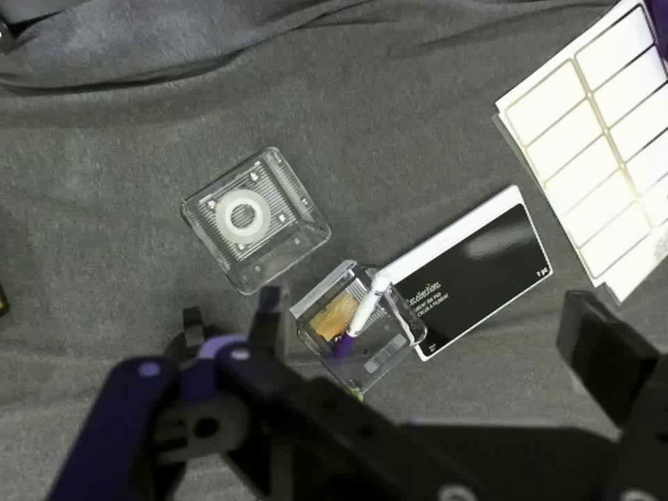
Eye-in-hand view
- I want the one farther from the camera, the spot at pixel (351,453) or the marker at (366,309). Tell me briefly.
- The marker at (366,309), I'd say.
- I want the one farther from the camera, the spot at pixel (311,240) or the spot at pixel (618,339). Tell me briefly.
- The spot at pixel (311,240), I'd say.
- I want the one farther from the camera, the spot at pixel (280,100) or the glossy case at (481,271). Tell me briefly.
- The glossy case at (481,271), I'd say.
